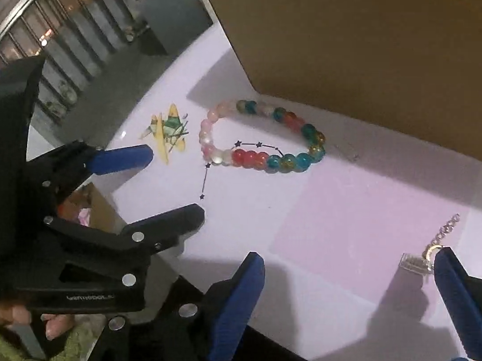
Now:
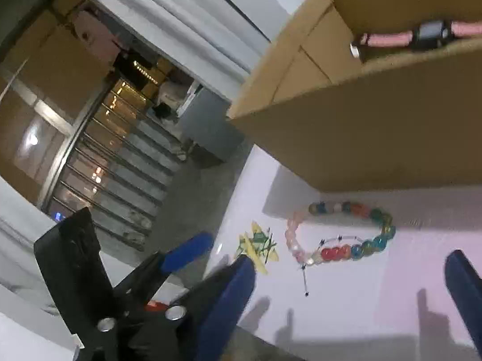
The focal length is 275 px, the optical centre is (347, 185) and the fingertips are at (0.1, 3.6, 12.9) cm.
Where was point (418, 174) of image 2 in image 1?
[374, 103]
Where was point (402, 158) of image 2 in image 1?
[366, 77]
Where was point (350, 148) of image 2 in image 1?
[316, 43]
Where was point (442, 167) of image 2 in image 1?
[403, 106]
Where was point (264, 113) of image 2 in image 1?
out of view
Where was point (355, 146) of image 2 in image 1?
[325, 42]
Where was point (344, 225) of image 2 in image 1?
[269, 132]
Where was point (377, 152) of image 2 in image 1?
[344, 59]
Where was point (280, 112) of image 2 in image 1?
out of view
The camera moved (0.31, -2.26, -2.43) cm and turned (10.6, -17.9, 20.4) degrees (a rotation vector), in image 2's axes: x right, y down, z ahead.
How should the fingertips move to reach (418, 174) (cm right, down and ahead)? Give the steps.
Match in image 1: (374, 103)
Lens distortion: small
Without the rotation = (374, 103) rotated by (-10.6, 17.9, -20.4) degrees = (439, 132)
Shift in y = 132 - 174 = -42 px
Pixels from centre = 132 - 185 = -53 px
Depth = (focal length · move down - pixels from centre · move ahead) / shift = (275 · (-2.26) - (-53) · (-2.43)) / (-42) = (-621.5 - 128.79) / (-42) = -750.29 / (-42) = 17.9 cm
Right of the camera ≈ 4.8 cm
Down from the camera ≈ -0.8 cm
From the fingertips = (right, down, depth) - fingertips = (4.8, -0.8, 17.9) - (0.1, 3.6, 12.9) = (4.7, -4.4, 5.0) cm
Between the fingers? no
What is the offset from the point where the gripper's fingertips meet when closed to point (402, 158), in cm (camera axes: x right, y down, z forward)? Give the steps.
Match in image 1: (366, 77)
Lens distortion: too large to triangulate
Depth ≈ 16.3 cm
Right of the camera = (x - centre x) · depth / focal length = (402 - 347) · 16.3 / 275 = 3.3 cm
Down from the camera = (y - centre y) · depth / focal length = (158 - 185) · 16.3 / 275 = -1.6 cm
From the fingertips = (right, down, depth) - fingertips = (3.3, -1.6, 16.3) - (0.1, 3.6, 12.9) = (3.2, -5.2, 3.4) cm
Between the fingers? no
